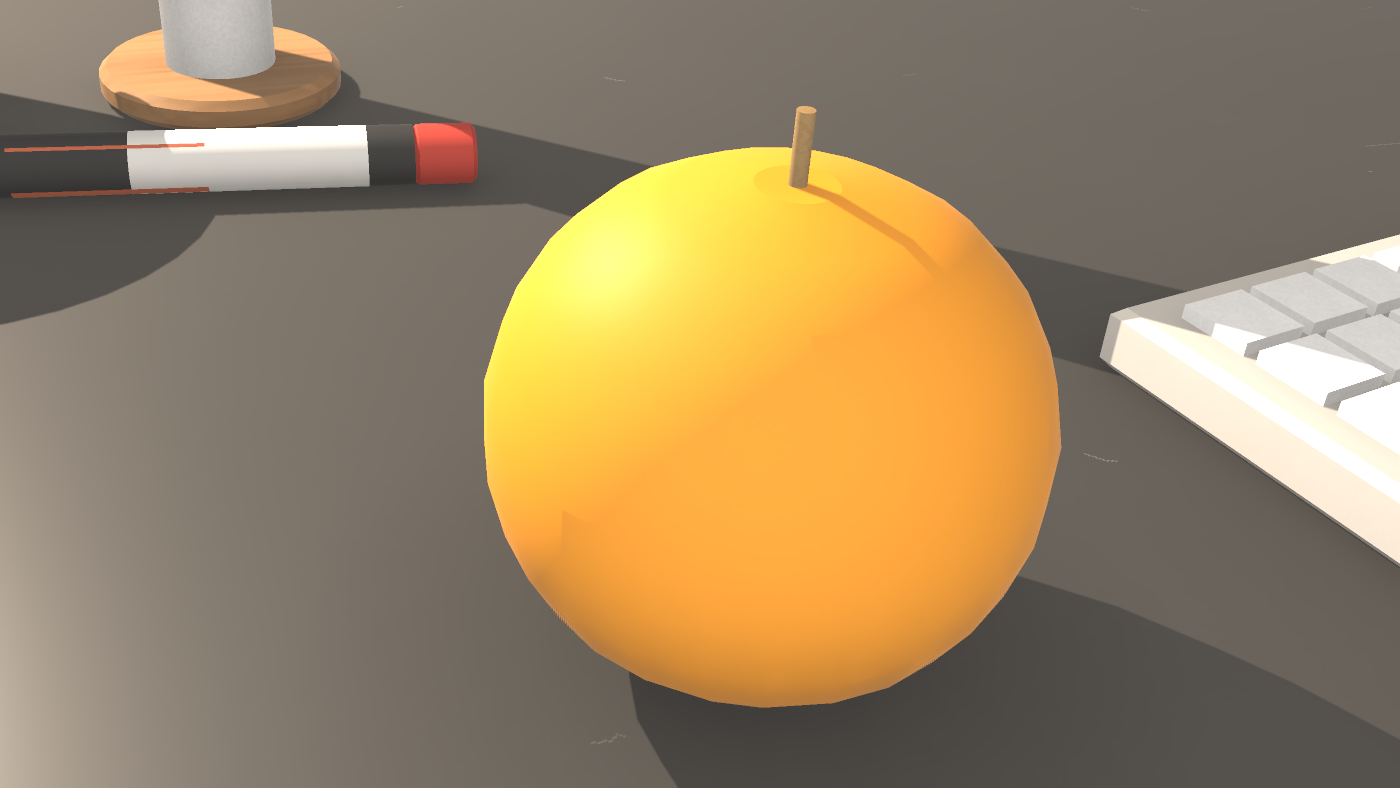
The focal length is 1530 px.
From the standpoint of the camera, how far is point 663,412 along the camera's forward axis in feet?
0.587

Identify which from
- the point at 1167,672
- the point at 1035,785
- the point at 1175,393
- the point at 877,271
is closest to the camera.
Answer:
the point at 877,271

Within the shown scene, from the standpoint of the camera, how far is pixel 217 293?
0.308 metres

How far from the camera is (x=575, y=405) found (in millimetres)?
185

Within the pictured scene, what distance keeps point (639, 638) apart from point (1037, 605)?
8.1cm

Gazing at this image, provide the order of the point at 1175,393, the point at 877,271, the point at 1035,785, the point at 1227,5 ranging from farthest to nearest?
the point at 1227,5 > the point at 1175,393 > the point at 1035,785 > the point at 877,271

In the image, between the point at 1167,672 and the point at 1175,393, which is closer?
the point at 1167,672

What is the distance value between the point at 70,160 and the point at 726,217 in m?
0.200

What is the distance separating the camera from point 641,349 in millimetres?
182

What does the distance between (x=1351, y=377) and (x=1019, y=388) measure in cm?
12.0

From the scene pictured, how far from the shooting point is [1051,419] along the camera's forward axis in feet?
0.654

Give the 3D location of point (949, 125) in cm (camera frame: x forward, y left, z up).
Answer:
(41.3, -6.8, 7.3)

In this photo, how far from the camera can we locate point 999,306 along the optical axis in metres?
0.193

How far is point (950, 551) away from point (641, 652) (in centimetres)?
4.1

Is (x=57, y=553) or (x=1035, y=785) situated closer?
(x=1035, y=785)

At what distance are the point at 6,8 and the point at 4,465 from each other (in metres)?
0.231

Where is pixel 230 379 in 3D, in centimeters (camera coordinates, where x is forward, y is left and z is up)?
(28.2, 8.7, 0.3)

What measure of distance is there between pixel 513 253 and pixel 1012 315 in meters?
0.161

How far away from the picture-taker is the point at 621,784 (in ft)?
0.677

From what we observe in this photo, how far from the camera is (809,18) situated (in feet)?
1.573

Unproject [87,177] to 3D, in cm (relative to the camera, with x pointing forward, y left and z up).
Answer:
(33.2, 13.3, 4.7)

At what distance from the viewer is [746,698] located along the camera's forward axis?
19.9cm

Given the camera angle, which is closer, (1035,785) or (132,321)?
(1035,785)
